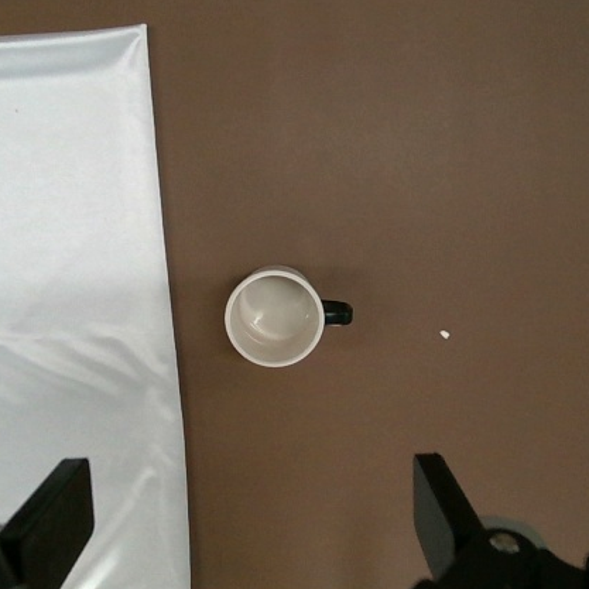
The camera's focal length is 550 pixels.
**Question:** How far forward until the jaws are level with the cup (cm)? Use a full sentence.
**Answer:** Depth-wise, along the approach, the cup lies in front of the fingers by 44.2 centimeters.

